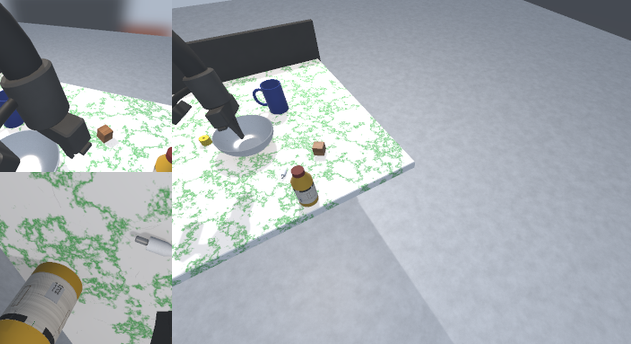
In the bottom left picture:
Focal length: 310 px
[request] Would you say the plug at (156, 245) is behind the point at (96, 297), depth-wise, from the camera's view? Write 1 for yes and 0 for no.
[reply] 0
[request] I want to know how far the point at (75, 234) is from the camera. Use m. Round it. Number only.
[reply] 0.28
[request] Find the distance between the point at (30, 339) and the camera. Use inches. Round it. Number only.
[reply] 10
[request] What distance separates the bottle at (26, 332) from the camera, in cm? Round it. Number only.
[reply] 26
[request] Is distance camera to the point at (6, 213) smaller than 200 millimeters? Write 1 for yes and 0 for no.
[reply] 0
